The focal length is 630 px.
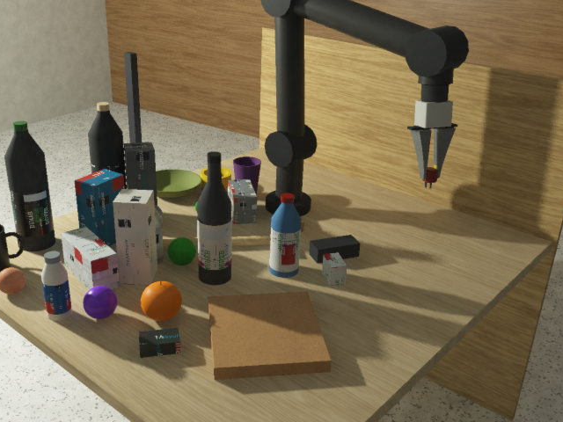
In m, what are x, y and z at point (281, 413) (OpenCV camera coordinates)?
(-0.001, 0.342, 1.059)

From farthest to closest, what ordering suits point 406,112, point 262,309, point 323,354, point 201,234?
1. point 406,112
2. point 201,234
3. point 262,309
4. point 323,354

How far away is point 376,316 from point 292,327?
20.4 cm

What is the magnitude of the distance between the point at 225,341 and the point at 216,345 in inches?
0.82

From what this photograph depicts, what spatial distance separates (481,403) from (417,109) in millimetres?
1064

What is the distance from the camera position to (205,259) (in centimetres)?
139.8

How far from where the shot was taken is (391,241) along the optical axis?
165.1 centimetres

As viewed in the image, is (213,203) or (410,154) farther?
(410,154)

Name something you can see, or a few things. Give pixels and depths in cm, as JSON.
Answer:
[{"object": "ball", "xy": [181, 251], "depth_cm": 145.6}, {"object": "box", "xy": [98, 202], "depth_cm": 149.6}, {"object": "bowl", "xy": [176, 182], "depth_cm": 193.6}]

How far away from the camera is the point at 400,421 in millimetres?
1921

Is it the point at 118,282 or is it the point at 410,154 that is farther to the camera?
the point at 410,154

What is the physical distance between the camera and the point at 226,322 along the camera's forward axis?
4.091 feet

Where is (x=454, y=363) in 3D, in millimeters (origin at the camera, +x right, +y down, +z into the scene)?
(555, 490, 2016)

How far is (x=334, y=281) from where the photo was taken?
143.0cm

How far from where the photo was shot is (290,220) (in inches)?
55.43

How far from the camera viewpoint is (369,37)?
4.739 ft

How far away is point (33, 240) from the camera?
4.974 feet

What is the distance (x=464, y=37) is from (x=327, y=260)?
22.94 inches
